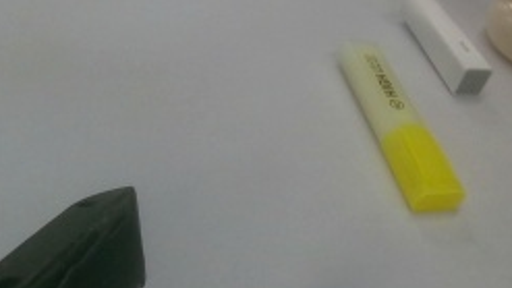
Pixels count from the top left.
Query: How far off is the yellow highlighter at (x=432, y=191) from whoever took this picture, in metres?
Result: 0.187 metres
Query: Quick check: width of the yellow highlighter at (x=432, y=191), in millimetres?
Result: 22 millimetres
